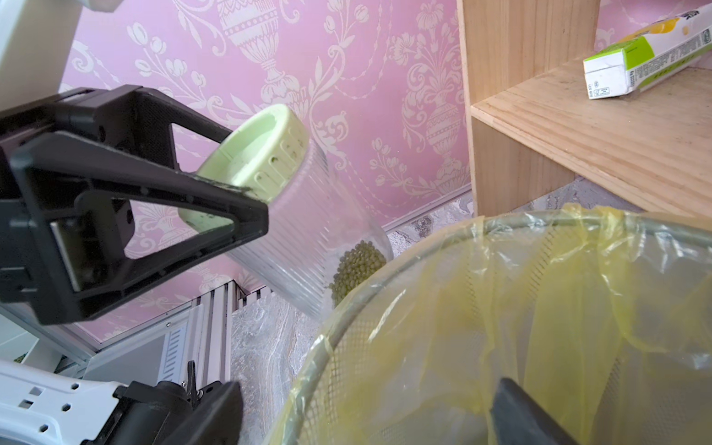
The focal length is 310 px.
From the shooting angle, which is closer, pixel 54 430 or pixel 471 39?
pixel 54 430

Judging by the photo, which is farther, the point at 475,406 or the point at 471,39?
the point at 471,39

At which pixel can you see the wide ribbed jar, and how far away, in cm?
(299, 234), 16.9 cm

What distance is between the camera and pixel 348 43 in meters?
0.506

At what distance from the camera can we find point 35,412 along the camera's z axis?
29.4 cm

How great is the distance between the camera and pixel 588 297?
178mm

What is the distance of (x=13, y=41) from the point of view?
113mm

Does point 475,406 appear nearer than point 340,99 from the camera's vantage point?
Yes

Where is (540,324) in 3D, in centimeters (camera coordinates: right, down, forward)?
(12.4, 6.3, 20.2)

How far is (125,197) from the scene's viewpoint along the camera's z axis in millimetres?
115

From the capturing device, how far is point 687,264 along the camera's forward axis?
0.452ft

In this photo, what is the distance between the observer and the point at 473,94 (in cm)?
42.2

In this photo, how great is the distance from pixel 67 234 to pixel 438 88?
59.9cm

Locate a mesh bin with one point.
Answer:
[542,219]

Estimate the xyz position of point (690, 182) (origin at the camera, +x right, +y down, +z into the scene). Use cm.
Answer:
(25.7, -2.9, 22.9)

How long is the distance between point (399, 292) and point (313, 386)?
0.066m

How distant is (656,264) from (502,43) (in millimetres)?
347

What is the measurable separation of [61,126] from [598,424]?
37.3cm

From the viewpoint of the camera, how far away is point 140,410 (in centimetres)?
32.2
